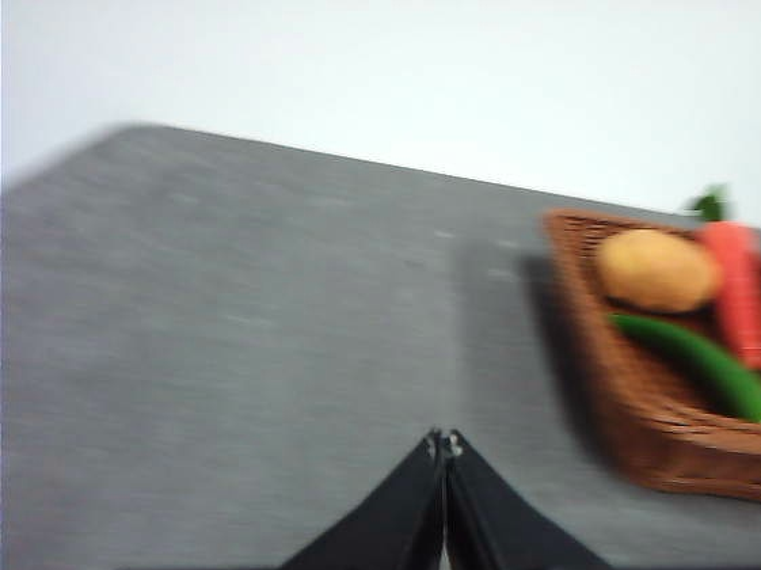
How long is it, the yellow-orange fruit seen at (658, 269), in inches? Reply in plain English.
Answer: The longest visible dimension of the yellow-orange fruit seen at (658, 269) is 3.8 inches.
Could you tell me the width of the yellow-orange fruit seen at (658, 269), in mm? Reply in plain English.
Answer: The yellow-orange fruit seen at (658, 269) is roughly 63 millimeters across.
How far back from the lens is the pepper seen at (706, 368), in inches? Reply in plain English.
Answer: Measured from the camera, the pepper seen at (706, 368) is 15.2 inches away.
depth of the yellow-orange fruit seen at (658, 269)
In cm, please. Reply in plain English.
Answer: From where the picture was taken, the yellow-orange fruit seen at (658, 269) is about 46.1 centimeters away.
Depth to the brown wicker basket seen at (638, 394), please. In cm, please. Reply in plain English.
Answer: The distance between the lens and the brown wicker basket seen at (638, 394) is 28.9 centimeters.
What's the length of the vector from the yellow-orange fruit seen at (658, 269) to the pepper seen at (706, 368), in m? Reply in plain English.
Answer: Straight-line distance, the yellow-orange fruit seen at (658, 269) to the pepper seen at (706, 368): 0.102 meters.
